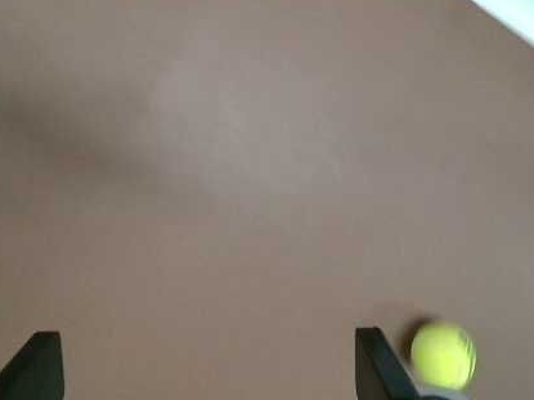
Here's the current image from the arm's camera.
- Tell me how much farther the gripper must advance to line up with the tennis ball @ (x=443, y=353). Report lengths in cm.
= 33.7
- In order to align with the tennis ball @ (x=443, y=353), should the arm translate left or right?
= right
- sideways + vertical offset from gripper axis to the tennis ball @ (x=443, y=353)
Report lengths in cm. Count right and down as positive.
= (22.6, 19.0)
